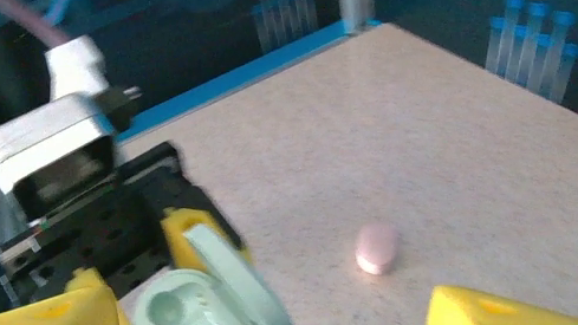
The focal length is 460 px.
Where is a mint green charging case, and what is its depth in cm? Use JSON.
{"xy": [199, 323], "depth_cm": 18.8}
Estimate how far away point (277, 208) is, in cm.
60.3
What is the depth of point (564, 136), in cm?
59.9
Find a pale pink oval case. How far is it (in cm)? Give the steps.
Position in the image: (377, 239)
Edges: (373, 273), (379, 223)
Apparent span = √((379 − 373)² + (273 − 223)²) = 50 px
Physical span ≈ 5.6 cm
Depth = focal length × physical span / apparent span = 460 × 5.6 / 50 = 51.5 cm
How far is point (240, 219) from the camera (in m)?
0.603
